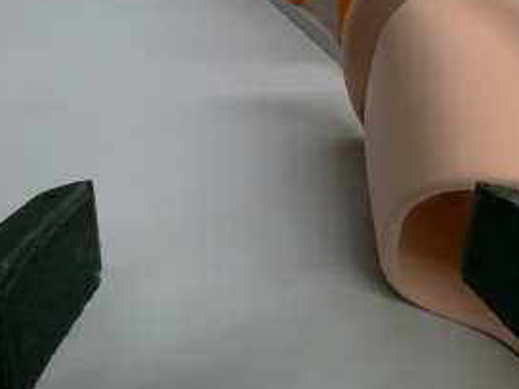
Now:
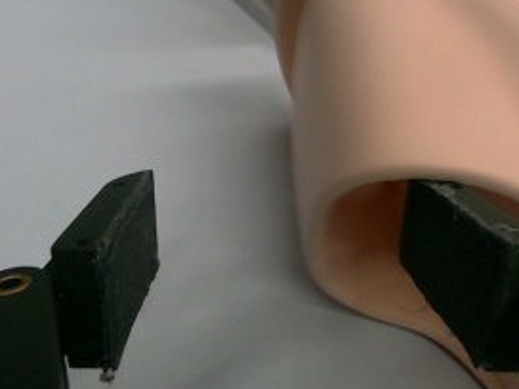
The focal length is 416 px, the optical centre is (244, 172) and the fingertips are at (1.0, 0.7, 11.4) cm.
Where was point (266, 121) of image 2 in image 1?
[326, 133]
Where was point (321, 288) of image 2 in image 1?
[394, 289]
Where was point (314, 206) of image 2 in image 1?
[391, 212]
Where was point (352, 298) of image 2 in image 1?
[419, 298]
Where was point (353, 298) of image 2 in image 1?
[421, 298]
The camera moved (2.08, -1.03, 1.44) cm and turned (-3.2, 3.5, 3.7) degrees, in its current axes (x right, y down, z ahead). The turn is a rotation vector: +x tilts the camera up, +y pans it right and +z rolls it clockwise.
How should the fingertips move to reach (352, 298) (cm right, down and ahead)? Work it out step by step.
Same point in image 1: (419, 298)
Lens distortion: small
With the camera's turn undone = (419, 298) rotated by (3.2, -3.5, -3.7) degrees = (394, 260)
Shift in x = 394 - 352 = 42 px
Pixels from centre = 394 - 244 = 150 px
Depth = (focal length × move right - pixels from centre × move ahead) / shift = (416 × 2.08 - 150 × 1.44) / 42 = (865.28 - 216) / 42 = 649.28 / 42 = 15.5 cm
Right of the camera = (x - centre x) × depth / focal length = (352 - 244) × 15.5 / 416 = 4.0 cm
Down from the camera = (y - centre y) × depth / focal length = (298 - 172) × 15.5 / 416 = 4.7 cm
From the fingertips = (right, down, depth) - fingertips = (4.0, 4.7, 15.5) - (1.0, 0.7, 11.4) = (3.0, 4.0, 4.1) cm
Between the fingers? no
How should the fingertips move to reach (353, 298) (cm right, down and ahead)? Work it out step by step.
Same point in image 1: (421, 298)
Lens distortion: small
With the camera's turn undone = (421, 298) rotated by (3.2, -3.5, -3.7) degrees = (396, 260)
Shift in x = 396 - 353 = 43 px
Pixels from centre = 396 - 244 = 152 px
Depth = (focal length × move right - pixels from centre × move ahead) / shift = (416 × 2.08 - 152 × 1.44) / 43 = (865.28 - 218.88) / 43 = 646.4 / 43 = 15.0 cm
Right of the camera = (x - centre x) × depth / focal length = (353 - 244) × 15.0 / 416 = 3.9 cm
Down from the camera = (y - centre y) × depth / focal length = (298 - 172) × 15.0 / 416 = 4.5 cm
From the fingertips = (right, down, depth) - fingertips = (3.9, 4.5, 15.0) - (1.0, 0.7, 11.4) = (2.9, 3.8, 3.6) cm
Between the fingers? no
